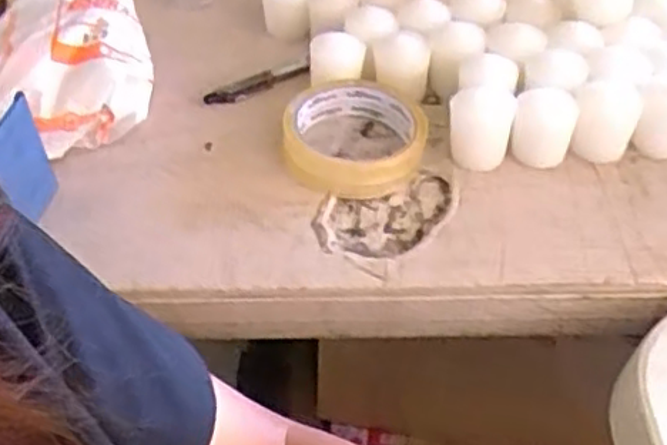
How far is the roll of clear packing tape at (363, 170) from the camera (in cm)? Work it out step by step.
Endpoints: (282, 137), (427, 137)
True size ≈ 9.6 cm
Size in pixels = 427 - 282 = 145 px
Focal length ≈ 800 px
Distance from the camera = focal length × true size / size in pixels = 800 × 9.6 / 145 = 53.0 cm
